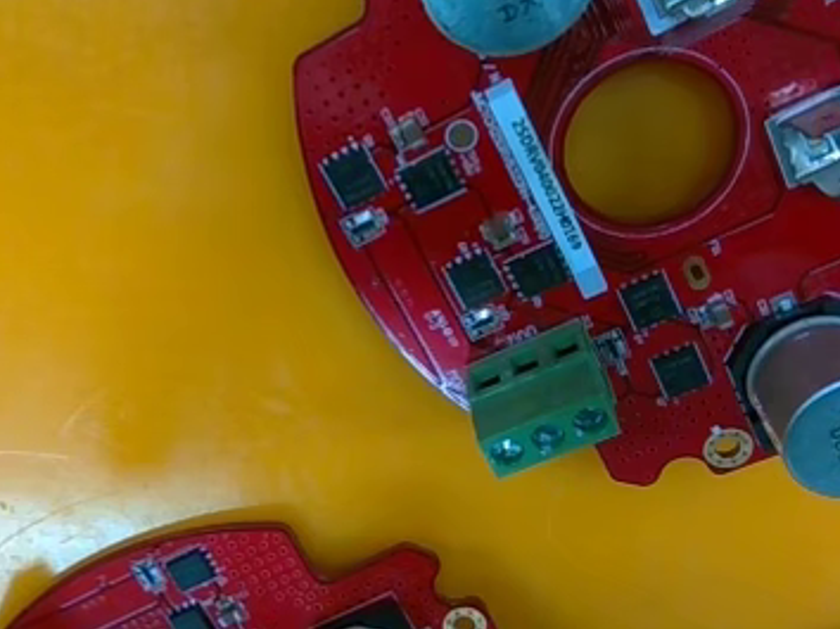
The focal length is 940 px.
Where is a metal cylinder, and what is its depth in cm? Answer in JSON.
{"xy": [826, 399], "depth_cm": 9.7}
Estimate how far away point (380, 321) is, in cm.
11.5
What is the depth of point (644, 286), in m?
0.109
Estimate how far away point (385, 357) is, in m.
0.119
